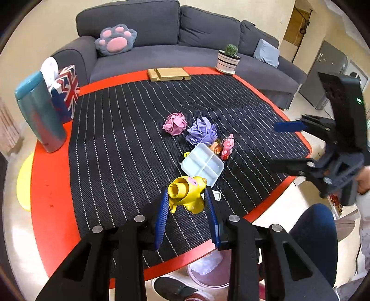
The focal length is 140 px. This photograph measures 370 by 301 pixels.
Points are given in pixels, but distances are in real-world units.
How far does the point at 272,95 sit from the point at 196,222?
1.474 m

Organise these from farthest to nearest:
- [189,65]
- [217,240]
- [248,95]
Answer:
[189,65], [248,95], [217,240]

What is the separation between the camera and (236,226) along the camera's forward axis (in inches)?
2.76

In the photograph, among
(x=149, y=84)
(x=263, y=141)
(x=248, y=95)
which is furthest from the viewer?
(x=248, y=95)

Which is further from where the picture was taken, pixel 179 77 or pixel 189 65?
pixel 189 65

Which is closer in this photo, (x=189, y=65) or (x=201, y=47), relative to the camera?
(x=189, y=65)

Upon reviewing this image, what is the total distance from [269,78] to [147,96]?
112.7cm

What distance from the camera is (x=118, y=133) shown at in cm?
23.8

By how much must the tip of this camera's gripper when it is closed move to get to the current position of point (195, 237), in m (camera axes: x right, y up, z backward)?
(0.012, -0.071, -0.036)

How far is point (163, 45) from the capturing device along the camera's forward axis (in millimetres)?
838

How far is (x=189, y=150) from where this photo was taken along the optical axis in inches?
9.73

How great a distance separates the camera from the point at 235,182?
22.3cm

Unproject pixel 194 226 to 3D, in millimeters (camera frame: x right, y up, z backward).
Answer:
(10, -93, -174)

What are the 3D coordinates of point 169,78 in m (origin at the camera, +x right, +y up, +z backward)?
(-0.052, 0.238, -0.383)

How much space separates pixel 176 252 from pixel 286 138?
0.385m

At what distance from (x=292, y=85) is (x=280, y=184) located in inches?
62.73

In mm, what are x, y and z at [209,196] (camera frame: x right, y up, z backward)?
(18, -30, -107)

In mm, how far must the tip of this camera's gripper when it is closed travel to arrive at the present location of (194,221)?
72

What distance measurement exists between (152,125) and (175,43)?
109.6 centimetres

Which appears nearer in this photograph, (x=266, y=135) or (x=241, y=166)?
(x=241, y=166)

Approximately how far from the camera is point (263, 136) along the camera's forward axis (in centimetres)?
30.9

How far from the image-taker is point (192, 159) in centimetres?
20.8

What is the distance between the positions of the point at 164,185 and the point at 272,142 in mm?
274

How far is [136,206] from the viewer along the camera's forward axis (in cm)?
17.8

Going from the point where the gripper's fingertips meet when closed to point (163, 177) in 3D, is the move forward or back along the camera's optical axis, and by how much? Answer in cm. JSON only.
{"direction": "forward", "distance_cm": 7.9}

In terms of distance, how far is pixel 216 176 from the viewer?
0.705 ft

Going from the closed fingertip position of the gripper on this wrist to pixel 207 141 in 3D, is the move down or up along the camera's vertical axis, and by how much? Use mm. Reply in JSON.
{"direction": "up", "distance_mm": 61}
